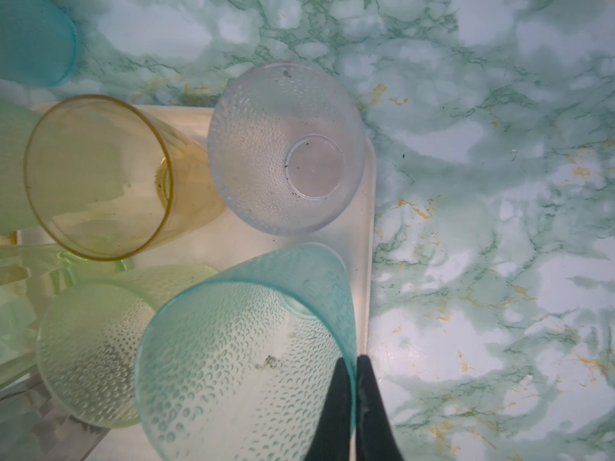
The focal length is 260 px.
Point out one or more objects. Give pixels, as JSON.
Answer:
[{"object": "teal tumbler", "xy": [238, 360]}]

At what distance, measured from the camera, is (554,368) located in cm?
18.1

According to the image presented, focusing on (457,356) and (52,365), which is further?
(457,356)

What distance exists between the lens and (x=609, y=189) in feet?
0.523

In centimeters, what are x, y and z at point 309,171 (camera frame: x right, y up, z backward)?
(0.3, 4.2, -19.4)

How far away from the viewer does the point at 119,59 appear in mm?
219

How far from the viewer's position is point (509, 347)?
18.6 centimetres

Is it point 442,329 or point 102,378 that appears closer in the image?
point 102,378

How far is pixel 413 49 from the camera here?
0.578ft

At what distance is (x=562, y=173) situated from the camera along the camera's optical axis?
0.541ft

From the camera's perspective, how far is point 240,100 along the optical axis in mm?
127

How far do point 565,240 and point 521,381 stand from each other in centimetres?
11.1

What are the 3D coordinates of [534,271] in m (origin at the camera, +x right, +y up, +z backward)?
(0.175, -0.030, -0.176)

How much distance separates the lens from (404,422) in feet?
0.683

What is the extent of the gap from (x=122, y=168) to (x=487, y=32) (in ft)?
0.871

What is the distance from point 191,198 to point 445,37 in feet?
0.650

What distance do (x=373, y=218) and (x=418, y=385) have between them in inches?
5.27
